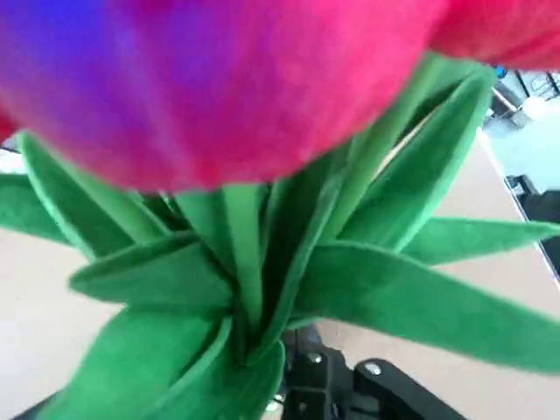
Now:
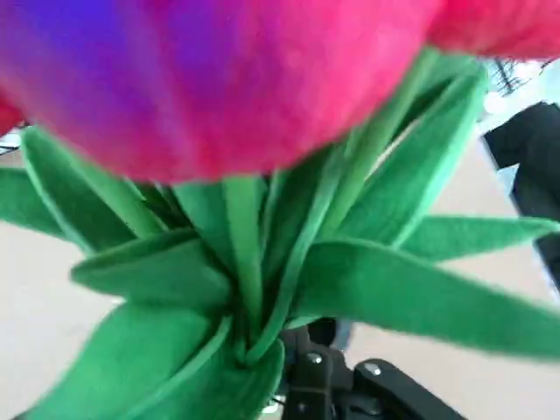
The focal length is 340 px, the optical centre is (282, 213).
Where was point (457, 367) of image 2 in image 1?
[459, 403]
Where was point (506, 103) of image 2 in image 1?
[546, 107]
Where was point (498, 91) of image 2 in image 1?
[540, 95]
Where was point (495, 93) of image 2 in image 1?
[537, 97]
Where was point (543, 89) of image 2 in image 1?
out of view
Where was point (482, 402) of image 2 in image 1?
out of view
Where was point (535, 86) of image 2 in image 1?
out of view
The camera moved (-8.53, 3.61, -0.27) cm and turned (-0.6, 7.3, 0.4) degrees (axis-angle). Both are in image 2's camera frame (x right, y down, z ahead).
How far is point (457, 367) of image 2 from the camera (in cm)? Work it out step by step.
In image 1: (459, 403)
Lens distortion: small
With the camera's turn undone = (459, 403) rotated by (0.6, -7.3, -0.4) degrees = (408, 387)
Parallax in x = 408 - 457 = -49 px
Pixels from centre = 408 - 282 = 126 px
Depth = (focal length · move right - pixels from centre · move ahead) / parallax = (340 · (-8.53) - 126 · (-0.27)) / (-49) = (-2900.2 - (-34.02)) / (-49) = -2866.18 / (-49) = 58.5 cm
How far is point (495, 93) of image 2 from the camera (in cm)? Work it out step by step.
In image 1: (537, 97)
Lens distortion: small
With the camera's turn undone = (537, 97) rotated by (0.6, -7.3, -0.4) degrees = (475, 101)
Parallax in x = 475 - 495 = -20 px
Pixels from centre = 475 - 282 = 193 px
Depth = (focal length · move right - pixels from centre · move ahead) / parallax = (340 · (-8.53) - 193 · (-0.27)) / (-20) = (-2900.2 - (-52.11)) / (-20) = -2848.09 / (-20) = 142.4 cm
